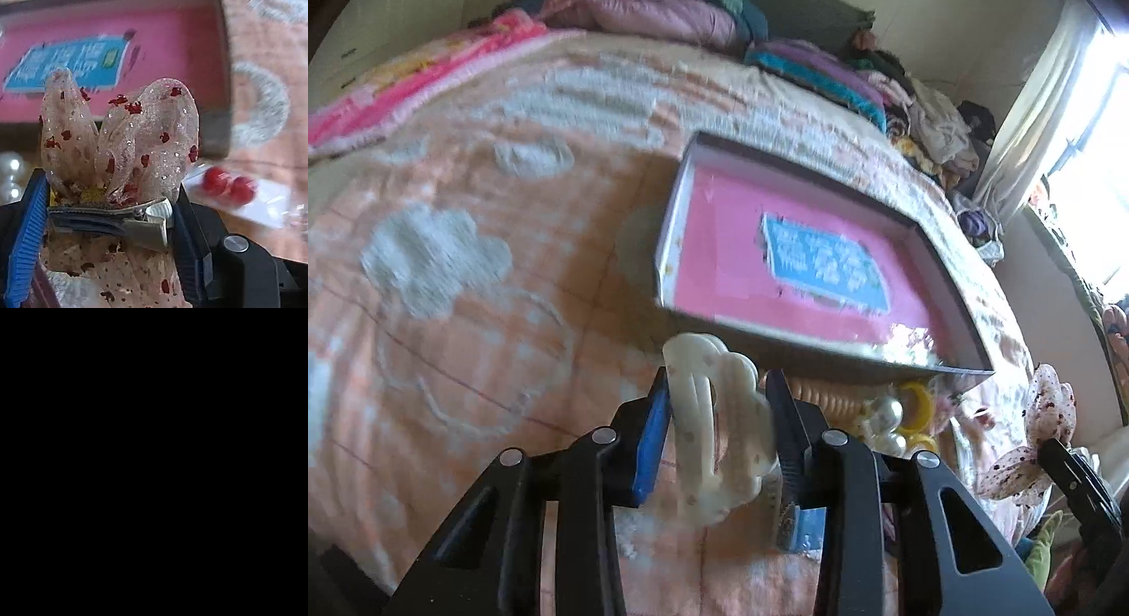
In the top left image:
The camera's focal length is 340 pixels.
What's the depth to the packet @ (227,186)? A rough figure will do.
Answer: 19 cm
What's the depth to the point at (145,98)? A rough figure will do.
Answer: 13 cm
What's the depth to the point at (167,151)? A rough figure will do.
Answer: 12 cm
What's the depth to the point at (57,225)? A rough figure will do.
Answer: 12 cm
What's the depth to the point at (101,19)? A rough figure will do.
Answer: 38 cm
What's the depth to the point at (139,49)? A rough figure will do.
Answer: 32 cm
